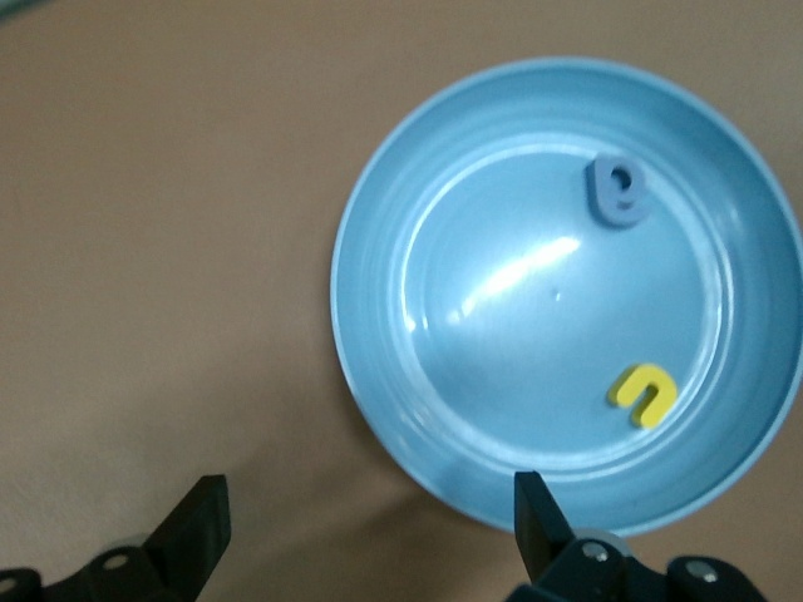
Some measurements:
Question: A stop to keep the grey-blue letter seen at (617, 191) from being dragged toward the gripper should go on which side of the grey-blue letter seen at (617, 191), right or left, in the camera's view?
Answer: Left

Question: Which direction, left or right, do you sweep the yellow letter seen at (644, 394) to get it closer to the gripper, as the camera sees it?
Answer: Left

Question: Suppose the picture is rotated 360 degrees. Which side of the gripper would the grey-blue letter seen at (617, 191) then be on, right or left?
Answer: Right

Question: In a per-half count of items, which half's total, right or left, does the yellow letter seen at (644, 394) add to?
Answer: Right

